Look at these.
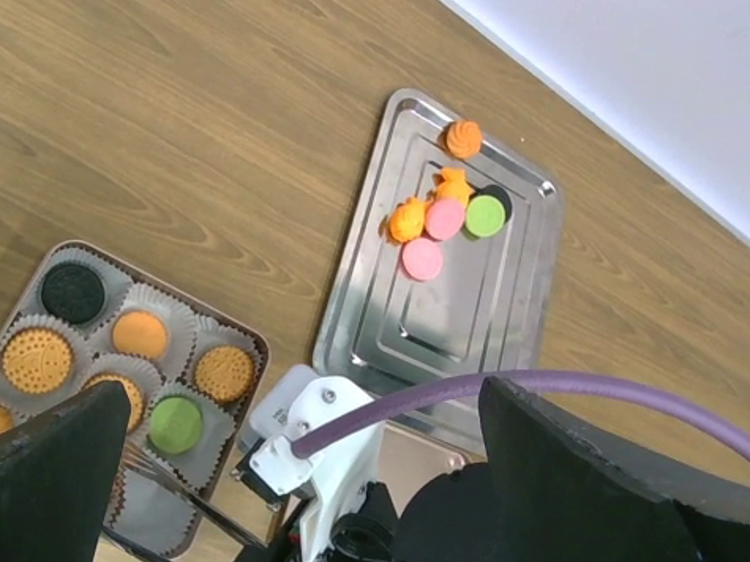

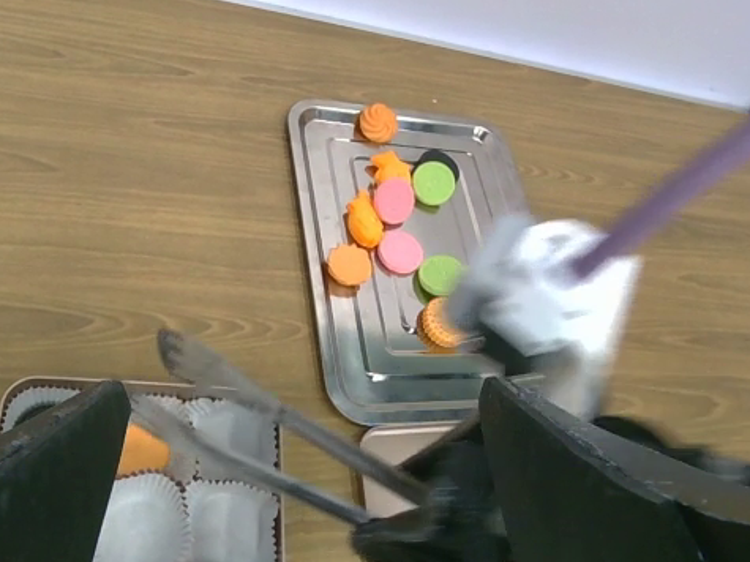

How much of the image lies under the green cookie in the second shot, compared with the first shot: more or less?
More

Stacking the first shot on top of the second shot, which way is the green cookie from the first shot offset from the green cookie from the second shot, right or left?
Left

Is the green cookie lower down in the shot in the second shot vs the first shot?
No

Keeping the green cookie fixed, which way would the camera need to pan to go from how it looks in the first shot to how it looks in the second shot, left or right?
Left

